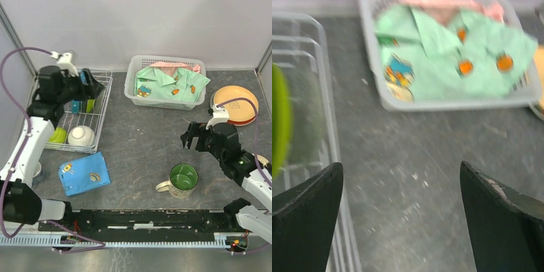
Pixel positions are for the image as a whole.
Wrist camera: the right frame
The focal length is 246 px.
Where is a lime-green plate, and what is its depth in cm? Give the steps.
Position in the image: (275, 133)
Edges: (274, 63), (274, 178)
Size in pixels = 178 - 63 = 115 px
Real size ~ 13.7 cm
Distance from the camera = focal length * real size / size in pixels = 246 * 13.7 / 115 = 29.3 cm
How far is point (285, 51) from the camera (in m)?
0.428
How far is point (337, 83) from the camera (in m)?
0.447
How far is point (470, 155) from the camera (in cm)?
51.0
